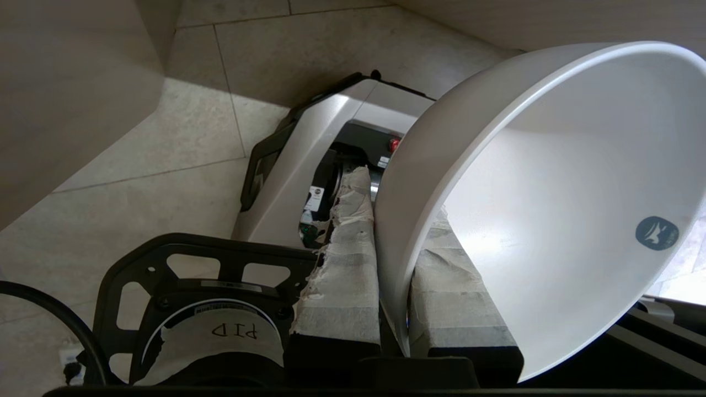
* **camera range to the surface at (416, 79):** 1018 mm
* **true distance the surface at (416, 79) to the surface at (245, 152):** 520 mm
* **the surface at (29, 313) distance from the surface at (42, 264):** 167 mm
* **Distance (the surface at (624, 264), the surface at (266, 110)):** 911 mm
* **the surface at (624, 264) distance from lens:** 136 mm
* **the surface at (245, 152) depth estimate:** 970 mm
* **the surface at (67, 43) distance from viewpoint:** 325 mm
